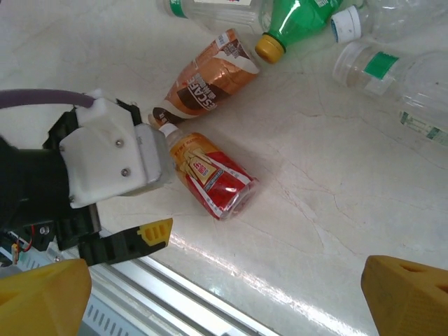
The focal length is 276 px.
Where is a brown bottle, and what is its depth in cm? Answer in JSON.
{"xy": [210, 70], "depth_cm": 29.4}
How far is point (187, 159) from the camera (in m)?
0.291
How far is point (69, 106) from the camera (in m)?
0.443
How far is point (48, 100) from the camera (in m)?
0.132
